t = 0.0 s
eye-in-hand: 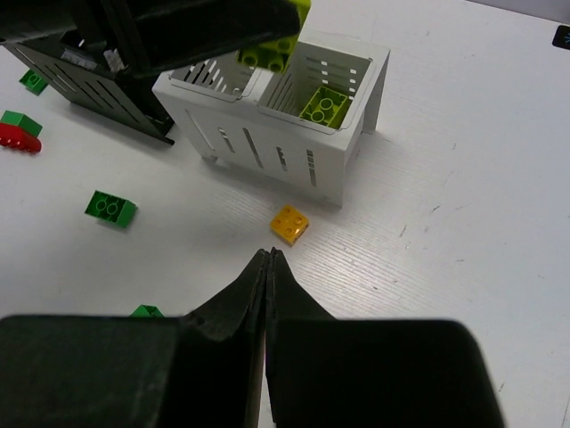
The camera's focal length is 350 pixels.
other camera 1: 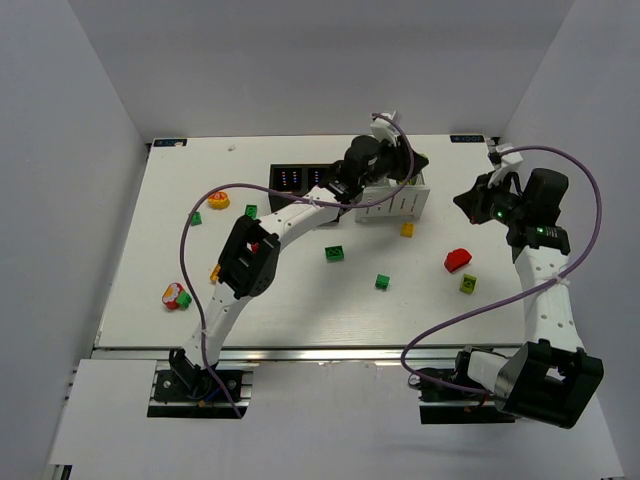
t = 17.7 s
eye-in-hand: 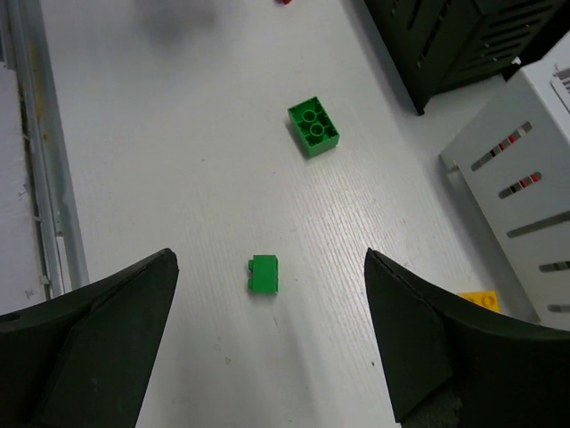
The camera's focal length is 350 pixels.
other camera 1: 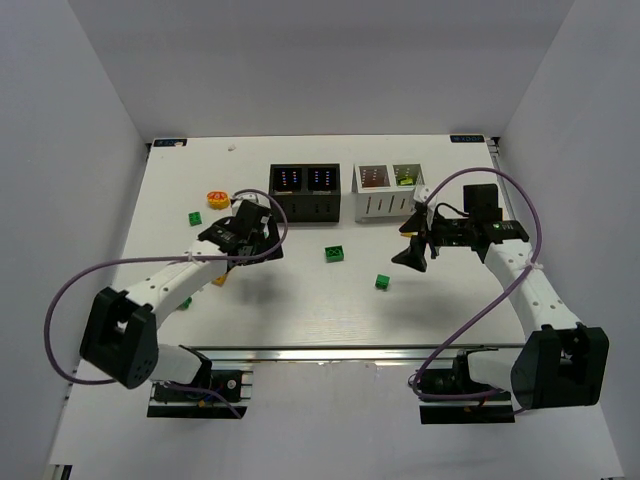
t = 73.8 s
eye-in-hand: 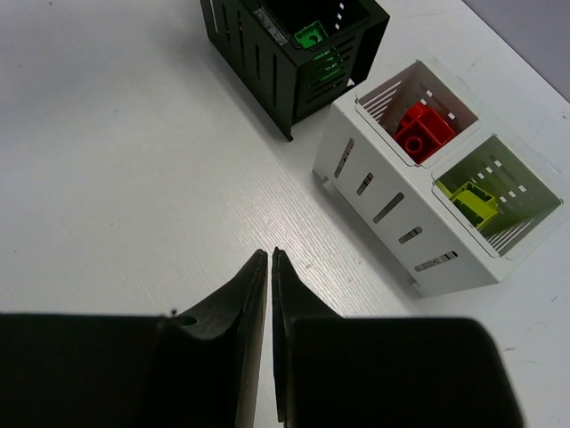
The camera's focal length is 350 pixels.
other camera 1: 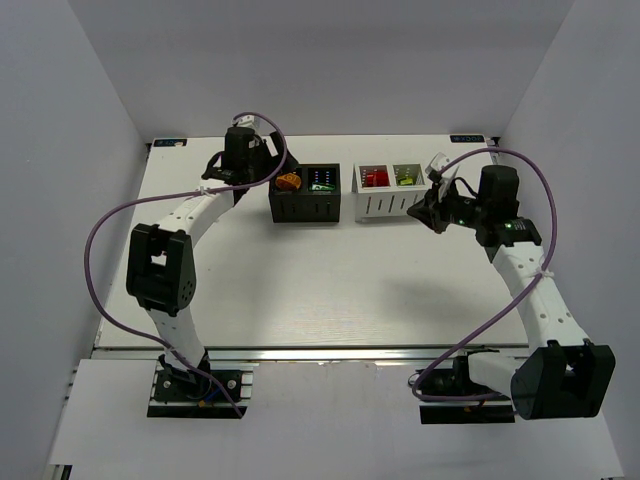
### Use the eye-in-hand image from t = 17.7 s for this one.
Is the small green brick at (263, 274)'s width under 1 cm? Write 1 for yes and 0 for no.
0

